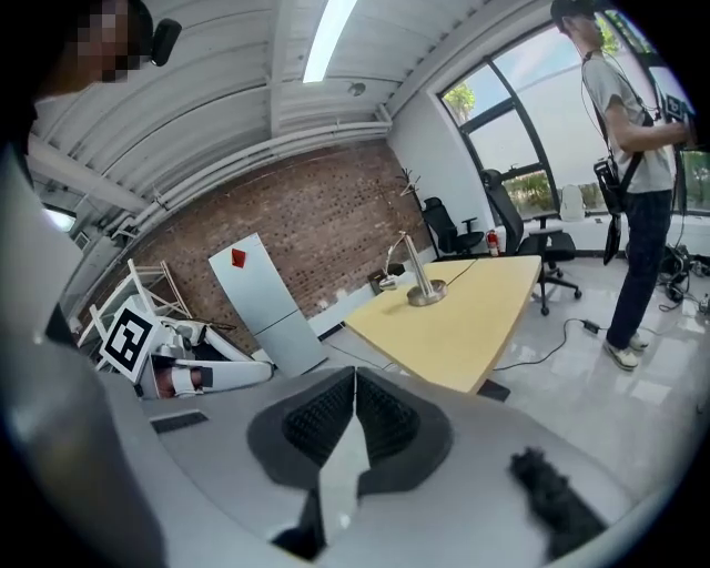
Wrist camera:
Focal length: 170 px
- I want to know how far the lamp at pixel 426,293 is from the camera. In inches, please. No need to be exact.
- 22in.
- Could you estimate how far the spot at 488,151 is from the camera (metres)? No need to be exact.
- 1.56m.
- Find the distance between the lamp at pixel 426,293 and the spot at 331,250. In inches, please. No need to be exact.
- 75in.
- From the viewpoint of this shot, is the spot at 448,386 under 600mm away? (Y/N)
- Y.
